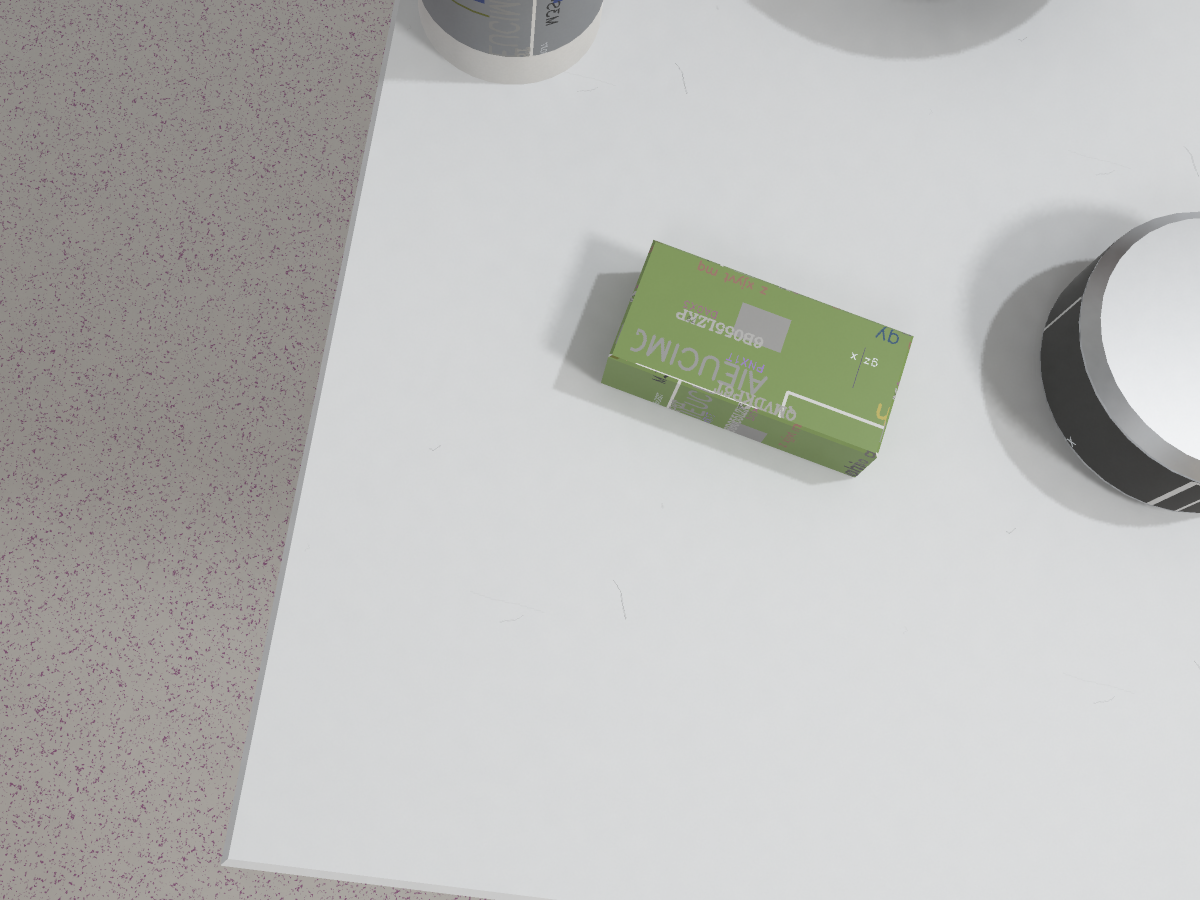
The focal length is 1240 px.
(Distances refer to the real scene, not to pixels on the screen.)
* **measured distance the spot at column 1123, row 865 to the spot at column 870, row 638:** 4 in
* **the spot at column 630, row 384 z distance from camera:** 14 in
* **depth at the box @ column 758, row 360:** 14 in
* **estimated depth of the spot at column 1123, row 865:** 13 in
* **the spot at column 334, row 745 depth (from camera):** 13 in
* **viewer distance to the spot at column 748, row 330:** 14 in
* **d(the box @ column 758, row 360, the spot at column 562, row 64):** 5 in
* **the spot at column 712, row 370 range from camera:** 14 in
